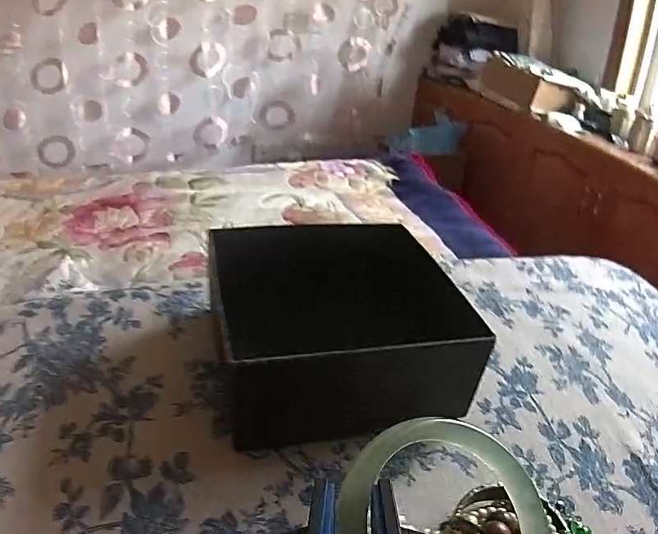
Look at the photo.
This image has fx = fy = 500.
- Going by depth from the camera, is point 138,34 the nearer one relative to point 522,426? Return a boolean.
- False
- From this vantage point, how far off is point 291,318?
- 32 cm.
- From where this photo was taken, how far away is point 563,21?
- 188 cm.
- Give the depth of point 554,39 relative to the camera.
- 193 cm.
